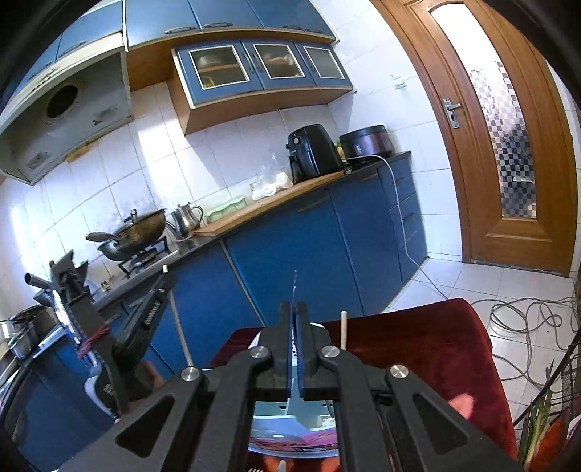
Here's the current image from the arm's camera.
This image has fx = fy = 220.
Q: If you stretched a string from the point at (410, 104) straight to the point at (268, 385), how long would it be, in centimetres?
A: 148.7
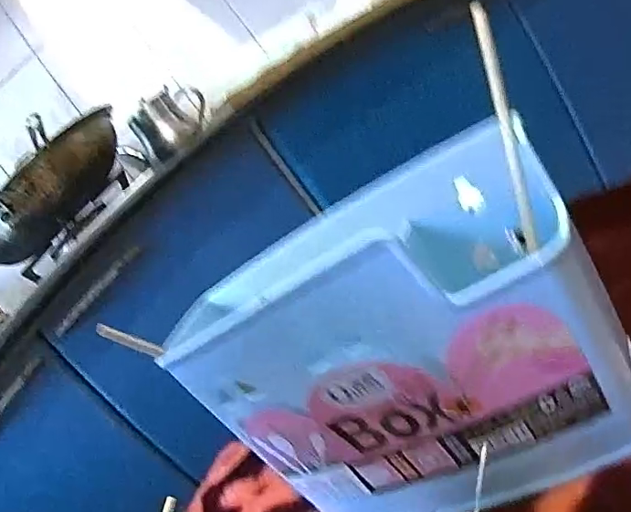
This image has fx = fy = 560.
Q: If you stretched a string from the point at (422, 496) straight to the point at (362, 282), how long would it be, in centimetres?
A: 11.9
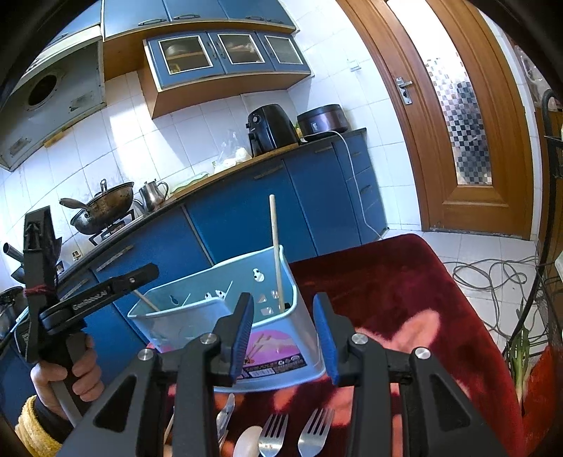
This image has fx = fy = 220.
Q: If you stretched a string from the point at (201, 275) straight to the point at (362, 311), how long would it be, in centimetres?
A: 20.7
